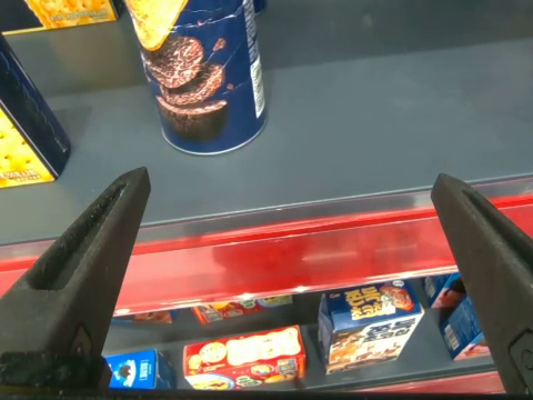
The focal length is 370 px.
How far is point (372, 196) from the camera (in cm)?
18.3
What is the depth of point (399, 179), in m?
0.19
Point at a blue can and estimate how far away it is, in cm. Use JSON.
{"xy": [197, 33], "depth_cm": 16.2}
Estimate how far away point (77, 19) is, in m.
0.34
